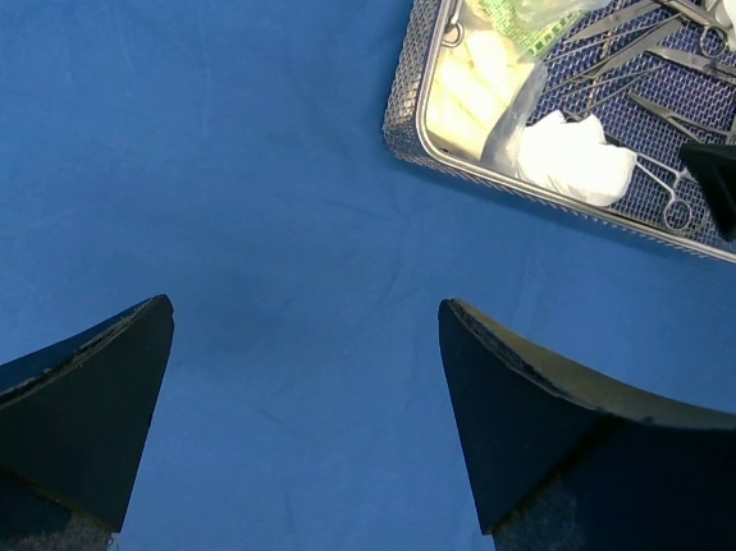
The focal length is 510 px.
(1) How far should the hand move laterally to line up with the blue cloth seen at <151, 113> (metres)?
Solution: Left 0.104 metres.
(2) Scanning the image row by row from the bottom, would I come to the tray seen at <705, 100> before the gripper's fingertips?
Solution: No.
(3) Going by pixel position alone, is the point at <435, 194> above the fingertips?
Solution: Yes.
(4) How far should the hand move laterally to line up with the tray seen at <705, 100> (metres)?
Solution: Right 0.323 metres.
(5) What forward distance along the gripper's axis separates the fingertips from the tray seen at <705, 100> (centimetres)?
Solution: 28.7 centimetres.
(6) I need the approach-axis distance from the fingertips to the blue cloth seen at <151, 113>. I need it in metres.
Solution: 0.179 metres.
